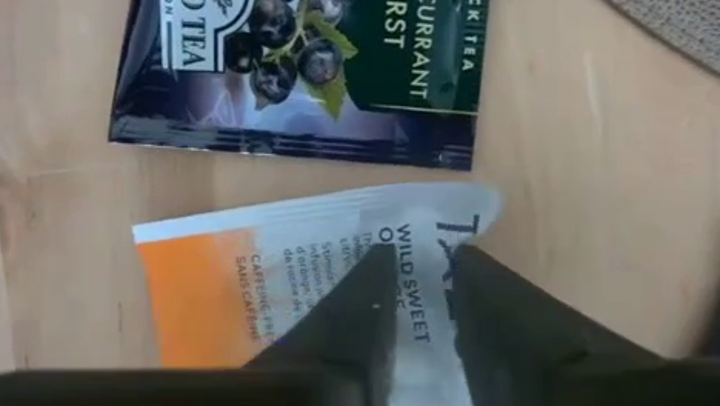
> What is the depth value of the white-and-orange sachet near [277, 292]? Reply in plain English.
The camera is 11.4 cm from the white-and-orange sachet near [277, 292].
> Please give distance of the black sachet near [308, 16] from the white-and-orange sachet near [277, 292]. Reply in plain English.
It comes to 6.0 cm.
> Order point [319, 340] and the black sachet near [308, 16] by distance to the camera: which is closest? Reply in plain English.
Going with point [319, 340].
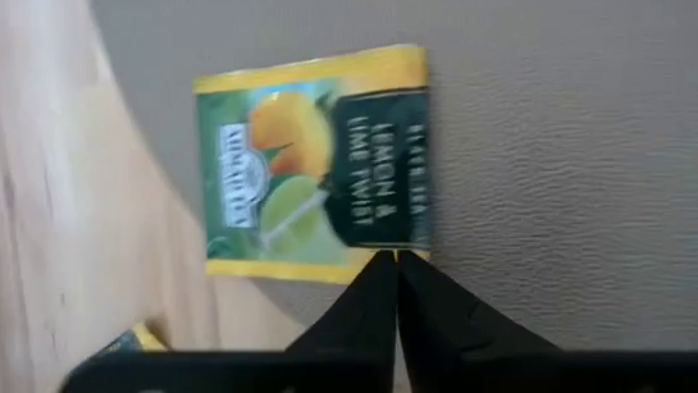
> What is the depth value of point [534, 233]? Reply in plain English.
The camera is 10.0 cm from point [534, 233].
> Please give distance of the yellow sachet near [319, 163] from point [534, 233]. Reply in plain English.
It comes to 5.7 cm.
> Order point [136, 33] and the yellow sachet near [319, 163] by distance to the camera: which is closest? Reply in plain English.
Going with the yellow sachet near [319, 163].
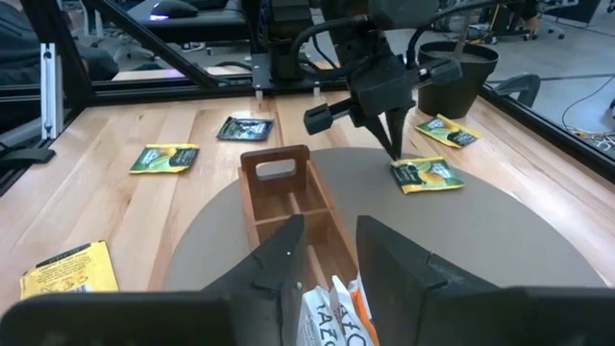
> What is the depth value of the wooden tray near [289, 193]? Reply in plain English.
The camera is 34.9 cm from the wooden tray near [289, 193].
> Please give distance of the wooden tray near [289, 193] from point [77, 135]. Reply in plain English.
It comes to 36.0 cm.
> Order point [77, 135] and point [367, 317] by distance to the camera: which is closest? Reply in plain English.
Going with point [367, 317].
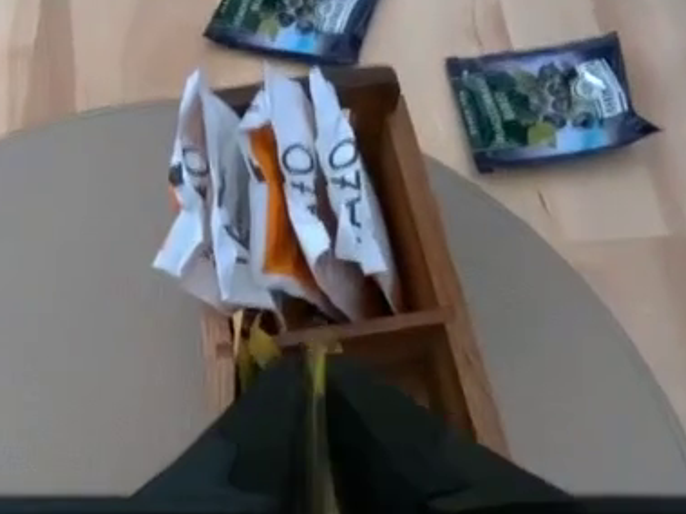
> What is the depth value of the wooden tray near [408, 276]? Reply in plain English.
The camera is 19.2 cm from the wooden tray near [408, 276].
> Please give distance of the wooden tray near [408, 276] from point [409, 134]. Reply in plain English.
It comes to 4.8 cm.
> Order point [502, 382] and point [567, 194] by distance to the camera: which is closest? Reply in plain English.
Going with point [502, 382].
